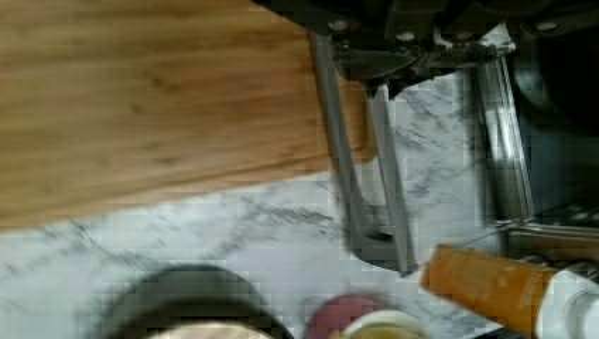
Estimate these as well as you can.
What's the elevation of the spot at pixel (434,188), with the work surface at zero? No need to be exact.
Roughly 0 millimetres
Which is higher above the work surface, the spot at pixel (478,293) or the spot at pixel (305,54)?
The spot at pixel (478,293)
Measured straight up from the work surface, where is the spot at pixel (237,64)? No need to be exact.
Roughly 16 millimetres
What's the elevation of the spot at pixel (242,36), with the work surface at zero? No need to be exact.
Roughly 16 millimetres
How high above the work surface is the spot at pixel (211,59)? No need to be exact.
Roughly 16 millimetres
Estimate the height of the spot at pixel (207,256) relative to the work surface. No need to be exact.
Roughly 0 millimetres
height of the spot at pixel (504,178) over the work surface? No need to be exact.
Roughly 34 millimetres
